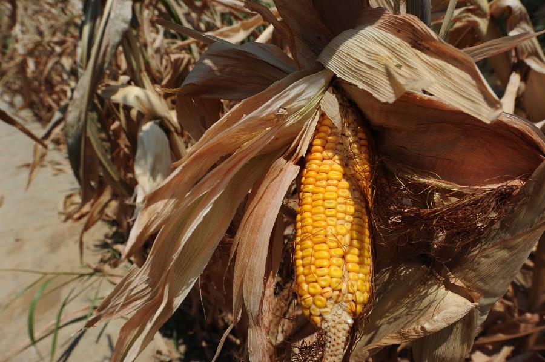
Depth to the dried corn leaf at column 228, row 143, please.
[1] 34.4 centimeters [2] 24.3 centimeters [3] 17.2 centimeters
1
